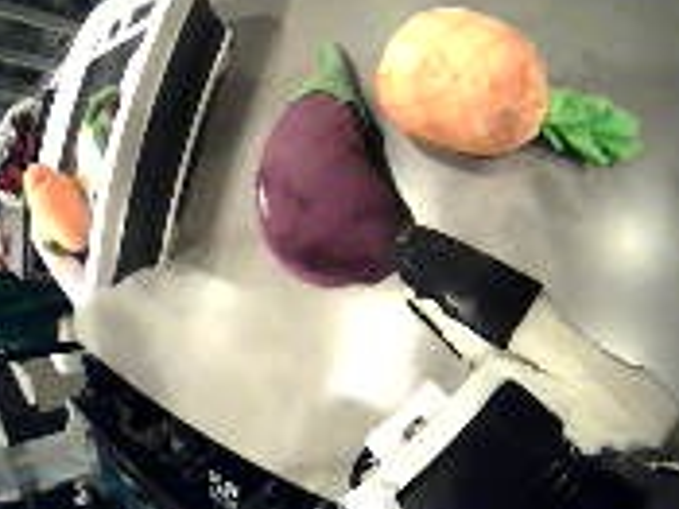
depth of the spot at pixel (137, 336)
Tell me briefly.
36.1 cm, roughly.

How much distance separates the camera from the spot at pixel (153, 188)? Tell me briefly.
Estimated at 25.4 cm.

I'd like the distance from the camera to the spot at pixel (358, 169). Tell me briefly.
About 16.9 cm.

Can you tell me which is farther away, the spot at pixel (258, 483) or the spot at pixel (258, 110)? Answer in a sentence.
The spot at pixel (258, 483) is deeper.

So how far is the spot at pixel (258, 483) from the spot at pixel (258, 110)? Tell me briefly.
Roughly 48.0 cm in a straight line.

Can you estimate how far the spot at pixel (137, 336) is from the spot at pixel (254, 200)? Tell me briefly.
Somewhere around 29.1 cm.

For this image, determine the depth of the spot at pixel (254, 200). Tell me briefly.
Approximately 27.8 cm.

